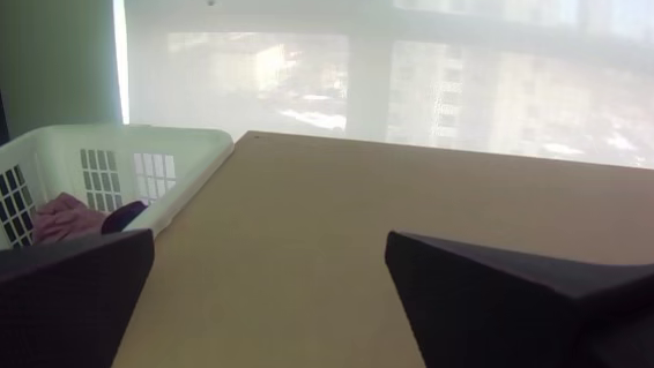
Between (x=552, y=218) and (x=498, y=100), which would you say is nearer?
(x=552, y=218)

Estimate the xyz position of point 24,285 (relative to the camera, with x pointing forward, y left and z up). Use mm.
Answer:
(49, 47, -18)

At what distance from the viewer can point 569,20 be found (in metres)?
0.623

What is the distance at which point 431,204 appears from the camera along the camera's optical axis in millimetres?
416

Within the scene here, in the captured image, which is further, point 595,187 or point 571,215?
point 595,187

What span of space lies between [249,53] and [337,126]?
233mm

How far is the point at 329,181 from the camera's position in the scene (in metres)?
0.456

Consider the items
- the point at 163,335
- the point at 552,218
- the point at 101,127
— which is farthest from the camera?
the point at 101,127

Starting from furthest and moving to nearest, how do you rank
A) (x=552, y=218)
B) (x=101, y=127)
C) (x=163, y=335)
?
(x=101, y=127)
(x=552, y=218)
(x=163, y=335)

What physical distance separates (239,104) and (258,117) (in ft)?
0.158

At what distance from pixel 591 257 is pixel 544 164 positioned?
0.754ft

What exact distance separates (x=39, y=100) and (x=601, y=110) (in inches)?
56.42

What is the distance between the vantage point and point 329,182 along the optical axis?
17.82 inches

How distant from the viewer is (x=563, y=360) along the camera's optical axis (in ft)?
0.163

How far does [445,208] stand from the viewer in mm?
409

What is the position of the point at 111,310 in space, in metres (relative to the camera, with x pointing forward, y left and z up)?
(0.079, 0.048, -0.031)

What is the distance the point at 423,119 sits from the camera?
76.5 cm

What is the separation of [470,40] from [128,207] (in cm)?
67.5

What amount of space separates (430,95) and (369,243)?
1.575 feet

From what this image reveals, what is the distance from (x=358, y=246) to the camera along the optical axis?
0.344 meters

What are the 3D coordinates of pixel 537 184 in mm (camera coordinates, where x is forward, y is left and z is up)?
(462, -272, -7)

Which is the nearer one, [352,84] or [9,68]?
[352,84]

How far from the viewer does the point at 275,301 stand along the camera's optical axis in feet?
0.906
